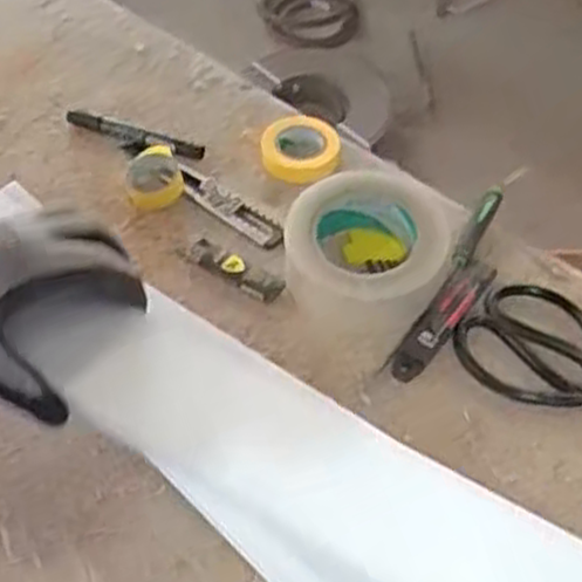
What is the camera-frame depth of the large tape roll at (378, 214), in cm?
66.2
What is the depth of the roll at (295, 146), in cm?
75.1
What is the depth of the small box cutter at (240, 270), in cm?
68.5
